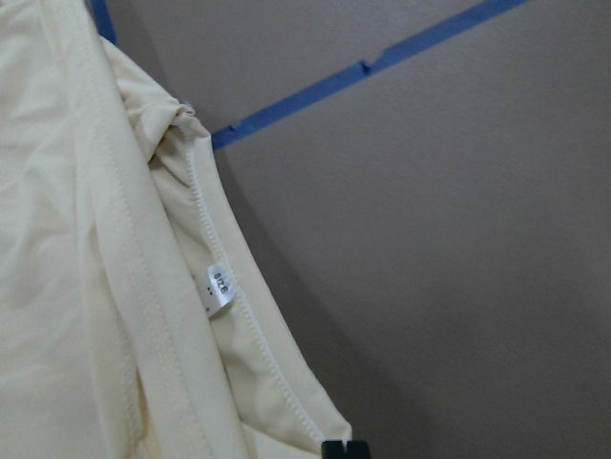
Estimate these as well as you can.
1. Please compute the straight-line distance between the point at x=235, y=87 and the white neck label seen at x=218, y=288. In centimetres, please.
Just about 11.2cm.
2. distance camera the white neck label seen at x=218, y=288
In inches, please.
That's 7.7in.
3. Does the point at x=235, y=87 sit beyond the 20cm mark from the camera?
Yes.
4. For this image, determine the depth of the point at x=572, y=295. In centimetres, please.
Roughly 18.1cm from the viewpoint.
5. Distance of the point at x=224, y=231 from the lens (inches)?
Maybe 8.1in.
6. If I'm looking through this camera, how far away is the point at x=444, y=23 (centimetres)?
Roughly 21.7cm from the viewpoint.
